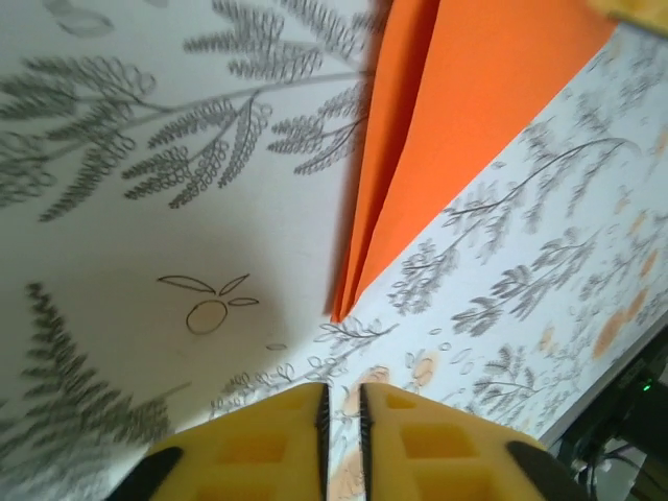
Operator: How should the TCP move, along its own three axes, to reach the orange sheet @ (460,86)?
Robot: 0.029 metres to the right; 0.065 metres up; 0.042 metres forward.
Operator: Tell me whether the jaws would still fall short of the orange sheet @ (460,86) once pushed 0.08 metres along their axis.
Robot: No.
